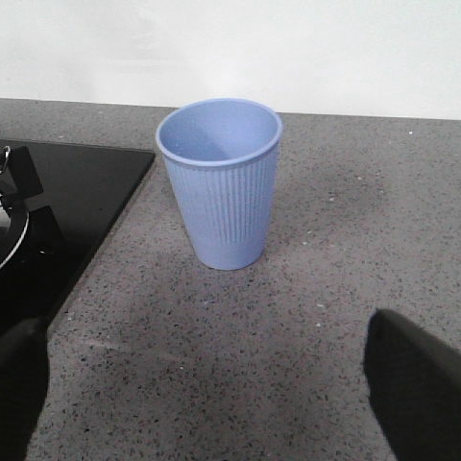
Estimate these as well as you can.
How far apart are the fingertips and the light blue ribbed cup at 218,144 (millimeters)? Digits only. 245
